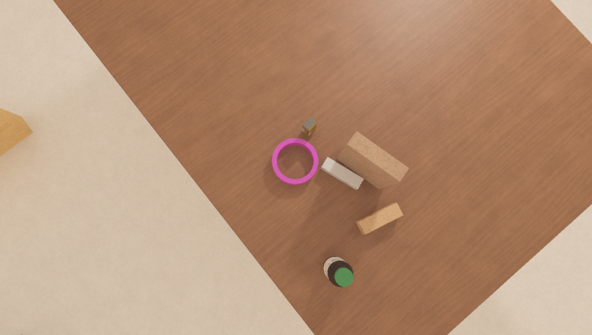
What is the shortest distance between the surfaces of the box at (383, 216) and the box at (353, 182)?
2.3 inches
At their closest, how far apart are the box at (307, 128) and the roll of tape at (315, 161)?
0.5 inches
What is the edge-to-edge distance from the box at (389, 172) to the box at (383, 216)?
1.5 inches
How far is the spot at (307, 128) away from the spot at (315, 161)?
2.9 inches
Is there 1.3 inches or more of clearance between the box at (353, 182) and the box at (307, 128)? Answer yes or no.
yes
